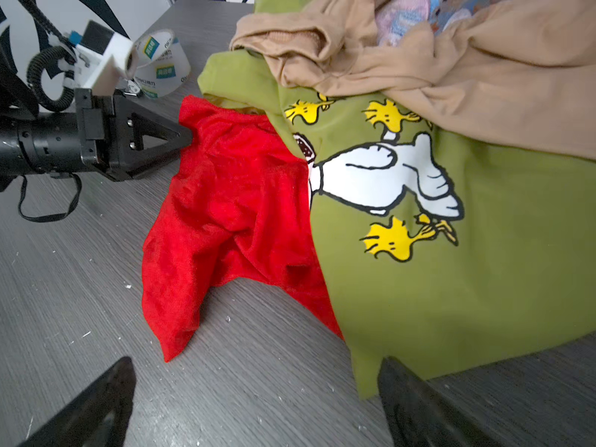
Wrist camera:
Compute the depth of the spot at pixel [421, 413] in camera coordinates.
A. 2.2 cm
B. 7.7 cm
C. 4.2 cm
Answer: B
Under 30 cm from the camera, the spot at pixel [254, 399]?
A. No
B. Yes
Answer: B
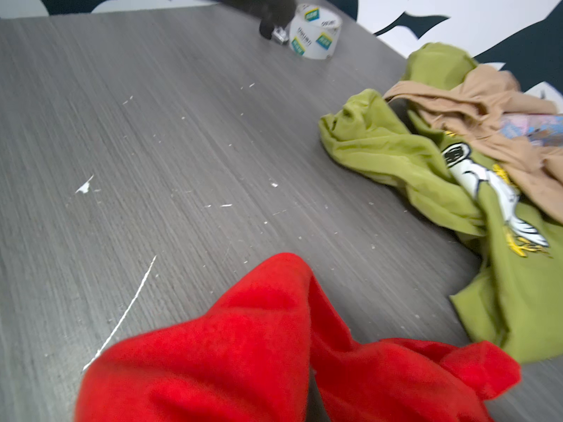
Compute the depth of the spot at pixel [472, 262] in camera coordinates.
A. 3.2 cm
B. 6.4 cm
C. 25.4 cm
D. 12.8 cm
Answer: C
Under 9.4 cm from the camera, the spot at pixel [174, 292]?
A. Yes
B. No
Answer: B
